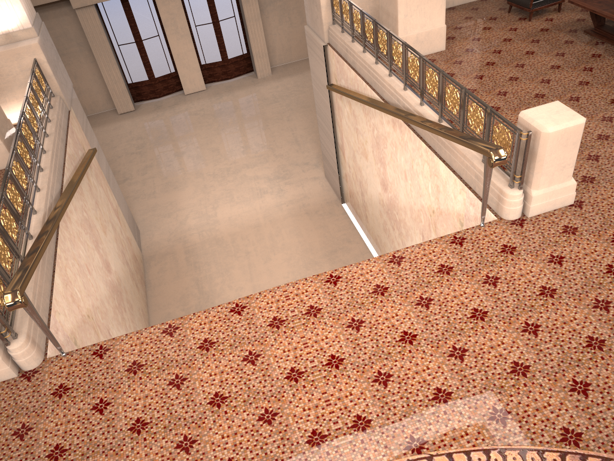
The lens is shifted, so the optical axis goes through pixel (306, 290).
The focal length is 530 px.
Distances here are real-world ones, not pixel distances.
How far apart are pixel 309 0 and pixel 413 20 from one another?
7.11ft

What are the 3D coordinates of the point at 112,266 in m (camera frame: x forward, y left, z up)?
(7.34, 2.70, 0.34)

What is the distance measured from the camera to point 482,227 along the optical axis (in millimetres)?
4611

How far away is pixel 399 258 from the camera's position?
4.49 metres

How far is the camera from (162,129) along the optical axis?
534 inches

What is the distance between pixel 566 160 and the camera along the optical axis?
4.33 meters

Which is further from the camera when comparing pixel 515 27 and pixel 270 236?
pixel 270 236

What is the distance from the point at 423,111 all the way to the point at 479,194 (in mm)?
1335

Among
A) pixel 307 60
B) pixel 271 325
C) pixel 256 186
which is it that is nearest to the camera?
pixel 271 325

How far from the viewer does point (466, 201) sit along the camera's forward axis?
516cm

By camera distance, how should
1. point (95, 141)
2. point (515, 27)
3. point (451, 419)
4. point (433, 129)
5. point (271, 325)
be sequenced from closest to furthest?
point (451, 419), point (271, 325), point (433, 129), point (515, 27), point (95, 141)

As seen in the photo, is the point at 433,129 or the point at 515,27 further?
the point at 515,27

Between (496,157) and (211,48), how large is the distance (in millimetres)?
12608

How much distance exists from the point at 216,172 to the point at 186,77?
4507 millimetres

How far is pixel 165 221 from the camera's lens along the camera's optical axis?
34.9ft

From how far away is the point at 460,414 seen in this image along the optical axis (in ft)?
11.1

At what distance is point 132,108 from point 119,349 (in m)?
12.2

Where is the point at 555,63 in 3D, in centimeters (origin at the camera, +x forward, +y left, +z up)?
(660, -310, 284)

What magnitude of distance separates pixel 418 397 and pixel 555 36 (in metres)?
6.10

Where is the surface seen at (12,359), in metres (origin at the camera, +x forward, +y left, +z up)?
(4.15, 2.32, -0.53)

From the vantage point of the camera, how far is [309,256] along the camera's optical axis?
364 inches

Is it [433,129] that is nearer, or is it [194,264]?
[433,129]

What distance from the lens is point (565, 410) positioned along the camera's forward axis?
3.29 metres
